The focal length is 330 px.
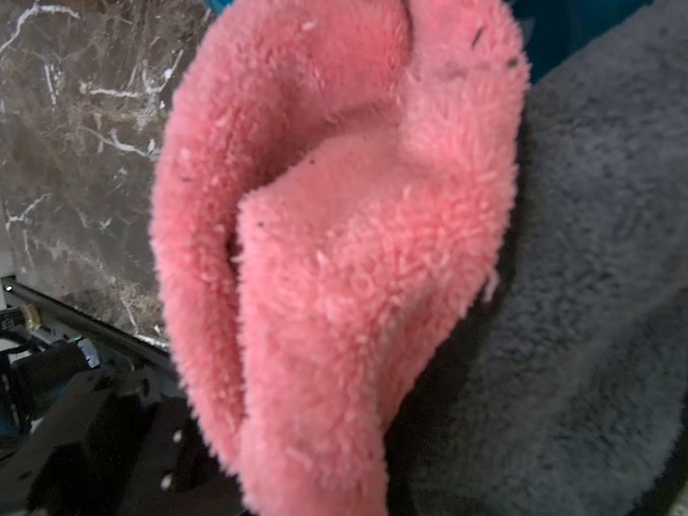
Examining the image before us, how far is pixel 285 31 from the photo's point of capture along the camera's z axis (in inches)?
2.82

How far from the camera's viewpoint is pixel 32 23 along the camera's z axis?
36.9 centimetres

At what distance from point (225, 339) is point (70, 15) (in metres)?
0.415

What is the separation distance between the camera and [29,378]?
0.358 meters

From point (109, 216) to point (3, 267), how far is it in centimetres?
39.1

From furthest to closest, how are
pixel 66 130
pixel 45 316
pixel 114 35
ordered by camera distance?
1. pixel 45 316
2. pixel 66 130
3. pixel 114 35

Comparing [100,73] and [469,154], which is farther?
[100,73]

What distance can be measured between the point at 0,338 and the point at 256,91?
59.0cm

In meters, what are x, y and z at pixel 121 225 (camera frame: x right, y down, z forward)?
(-0.220, -0.031, 0.343)

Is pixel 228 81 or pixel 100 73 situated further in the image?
pixel 100 73

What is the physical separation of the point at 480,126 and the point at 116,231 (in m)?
0.384

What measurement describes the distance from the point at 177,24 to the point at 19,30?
0.287m

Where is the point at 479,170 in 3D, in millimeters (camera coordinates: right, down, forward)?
(26, -16, 61)

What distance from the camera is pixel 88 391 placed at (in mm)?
143

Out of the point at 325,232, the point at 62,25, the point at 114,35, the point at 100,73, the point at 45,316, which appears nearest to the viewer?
the point at 325,232

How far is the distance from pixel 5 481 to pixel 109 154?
11.65 inches

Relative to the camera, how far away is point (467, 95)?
0.208 ft

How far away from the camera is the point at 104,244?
1.211 feet

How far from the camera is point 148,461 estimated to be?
0.139 meters

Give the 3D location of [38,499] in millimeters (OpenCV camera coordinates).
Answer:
(-93, 69, 108)

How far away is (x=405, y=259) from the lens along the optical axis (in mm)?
60

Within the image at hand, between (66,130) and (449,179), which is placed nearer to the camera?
(449,179)

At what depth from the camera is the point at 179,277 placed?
0.224ft
